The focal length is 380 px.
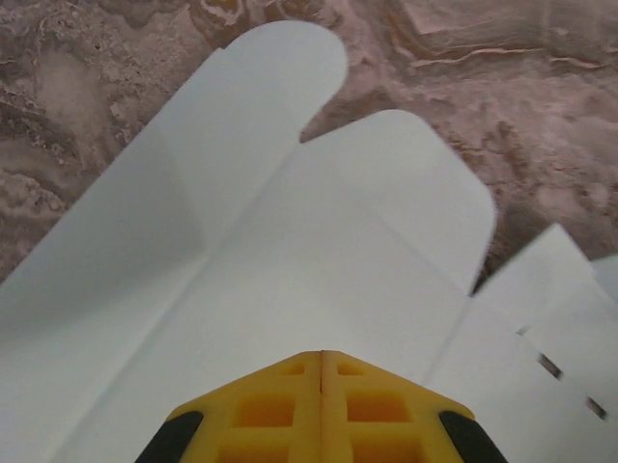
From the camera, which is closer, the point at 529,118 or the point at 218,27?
the point at 218,27

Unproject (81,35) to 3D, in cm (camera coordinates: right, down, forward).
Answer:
(-7.0, -5.9, 11.2)

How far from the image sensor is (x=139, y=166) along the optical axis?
0.390 feet

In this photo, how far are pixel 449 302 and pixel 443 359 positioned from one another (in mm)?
25

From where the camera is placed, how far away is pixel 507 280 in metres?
0.180

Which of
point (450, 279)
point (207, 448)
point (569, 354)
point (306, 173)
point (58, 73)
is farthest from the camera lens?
point (569, 354)

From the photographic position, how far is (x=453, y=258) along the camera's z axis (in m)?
0.167

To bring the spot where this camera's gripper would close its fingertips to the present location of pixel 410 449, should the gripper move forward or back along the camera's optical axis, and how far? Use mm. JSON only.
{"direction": "back", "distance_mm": 35}

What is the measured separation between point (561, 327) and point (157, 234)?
0.200m

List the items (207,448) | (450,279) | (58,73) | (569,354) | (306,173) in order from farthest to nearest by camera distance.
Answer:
(569,354) > (450,279) > (306,173) > (58,73) > (207,448)

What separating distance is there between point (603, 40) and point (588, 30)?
12 millimetres

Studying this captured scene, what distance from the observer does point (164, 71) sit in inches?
4.77

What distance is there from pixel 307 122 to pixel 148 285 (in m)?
0.079

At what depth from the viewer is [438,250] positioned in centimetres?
16.4

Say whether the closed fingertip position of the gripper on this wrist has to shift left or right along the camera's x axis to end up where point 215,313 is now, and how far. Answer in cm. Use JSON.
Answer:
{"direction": "left", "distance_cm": 3.4}

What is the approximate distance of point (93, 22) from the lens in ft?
0.372

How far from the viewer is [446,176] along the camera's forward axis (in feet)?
0.541

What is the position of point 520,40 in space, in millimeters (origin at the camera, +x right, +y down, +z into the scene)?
(100, -93, 182)

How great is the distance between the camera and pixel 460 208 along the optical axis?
0.551ft

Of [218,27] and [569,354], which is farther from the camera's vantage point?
[569,354]

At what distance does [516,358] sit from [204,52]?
19.0 centimetres

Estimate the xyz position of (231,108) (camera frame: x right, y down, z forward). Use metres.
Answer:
(-0.028, -0.042, 0.129)

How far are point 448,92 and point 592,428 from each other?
198mm

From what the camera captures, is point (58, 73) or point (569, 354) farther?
point (569, 354)

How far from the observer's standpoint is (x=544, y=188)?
0.189m

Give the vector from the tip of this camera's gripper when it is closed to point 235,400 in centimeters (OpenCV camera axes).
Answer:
(-1.5, -0.5, -2.5)

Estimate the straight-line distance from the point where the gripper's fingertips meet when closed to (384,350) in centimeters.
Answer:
6.8
